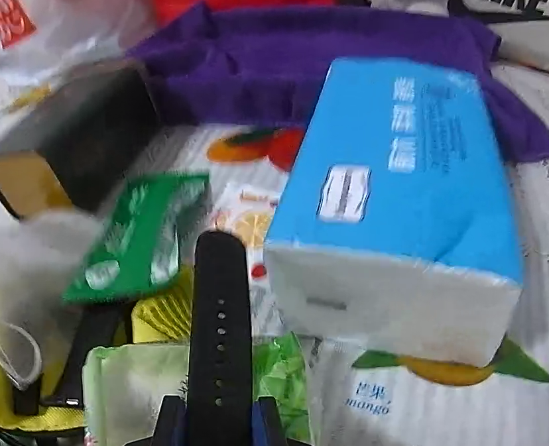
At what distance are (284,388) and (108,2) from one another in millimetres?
516

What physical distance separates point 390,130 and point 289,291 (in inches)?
3.08

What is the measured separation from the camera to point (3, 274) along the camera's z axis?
0.486 ft

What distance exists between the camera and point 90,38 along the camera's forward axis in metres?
0.453

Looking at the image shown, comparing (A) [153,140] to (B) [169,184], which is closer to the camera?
(B) [169,184]

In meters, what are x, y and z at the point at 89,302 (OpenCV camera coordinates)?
(-0.080, 0.033, 0.161)

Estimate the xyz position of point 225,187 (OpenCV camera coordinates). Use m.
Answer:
(-0.029, -0.022, 0.244)

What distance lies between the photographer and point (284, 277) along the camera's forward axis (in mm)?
140

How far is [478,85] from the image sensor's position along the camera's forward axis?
0.198 m

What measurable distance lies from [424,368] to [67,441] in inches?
5.52

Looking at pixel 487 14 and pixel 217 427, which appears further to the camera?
pixel 487 14

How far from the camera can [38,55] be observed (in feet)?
1.480

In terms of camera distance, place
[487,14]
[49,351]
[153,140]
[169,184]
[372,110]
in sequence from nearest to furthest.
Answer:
1. [49,351]
2. [372,110]
3. [169,184]
4. [153,140]
5. [487,14]

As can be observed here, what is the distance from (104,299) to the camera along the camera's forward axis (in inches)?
6.19

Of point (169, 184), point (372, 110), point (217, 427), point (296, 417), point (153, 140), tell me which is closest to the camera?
point (217, 427)

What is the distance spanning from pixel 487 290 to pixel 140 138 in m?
0.251

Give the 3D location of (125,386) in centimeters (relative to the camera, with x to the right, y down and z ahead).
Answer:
(-4.2, 4.6, 10.4)

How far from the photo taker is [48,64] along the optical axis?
0.468 m

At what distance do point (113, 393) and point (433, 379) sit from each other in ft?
0.382

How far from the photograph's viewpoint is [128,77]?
10.47 inches

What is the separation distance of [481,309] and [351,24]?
0.367 metres

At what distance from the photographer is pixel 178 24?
0.446 meters
